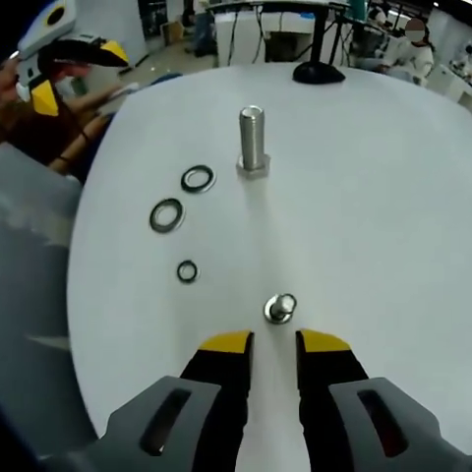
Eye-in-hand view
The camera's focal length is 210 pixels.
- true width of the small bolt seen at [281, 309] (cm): 2
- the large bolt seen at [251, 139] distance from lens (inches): 6
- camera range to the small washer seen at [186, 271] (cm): 15
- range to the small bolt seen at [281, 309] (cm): 14
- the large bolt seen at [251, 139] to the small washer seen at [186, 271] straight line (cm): 12
